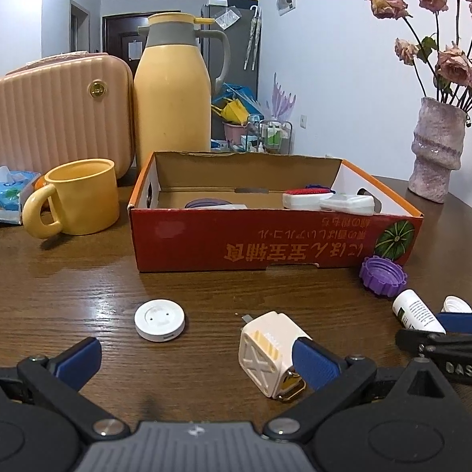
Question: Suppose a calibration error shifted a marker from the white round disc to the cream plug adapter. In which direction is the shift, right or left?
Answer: Right.

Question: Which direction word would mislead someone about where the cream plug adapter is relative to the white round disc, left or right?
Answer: Left.

